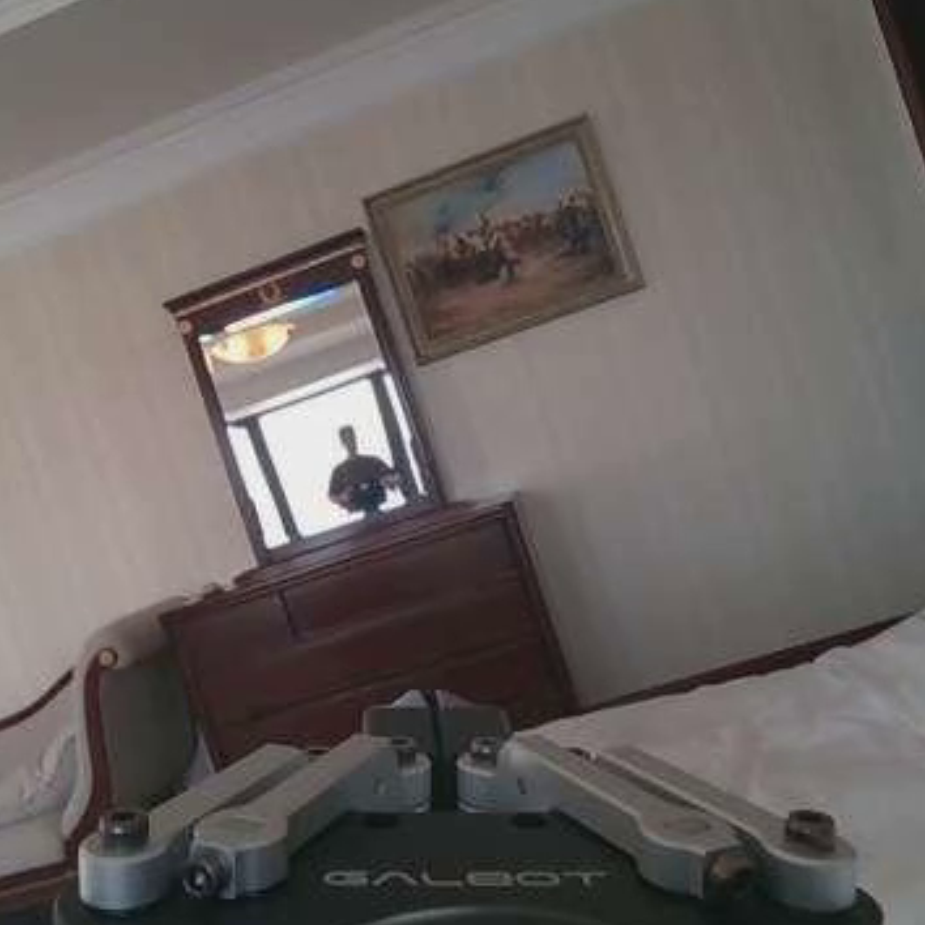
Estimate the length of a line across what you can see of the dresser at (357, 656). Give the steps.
Actual size: about 113.1 cm
Opposite edges: (195, 708), (541, 598)
Apparent size = sqrt((541 - 195)^2 + (708 - 598)^2) = 363 px
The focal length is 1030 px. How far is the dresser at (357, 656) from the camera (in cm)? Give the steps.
Distance from the camera = focal length * actual size / apparent size = 1030 * 113.1 / 363 = 320.9 cm
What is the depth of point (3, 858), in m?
3.05
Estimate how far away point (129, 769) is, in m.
3.12
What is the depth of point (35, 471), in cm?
376.7
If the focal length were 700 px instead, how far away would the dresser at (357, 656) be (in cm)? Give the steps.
Distance from the camera = focal length * actual size / apparent size = 700 * 113.1 / 363 = 218.1 cm
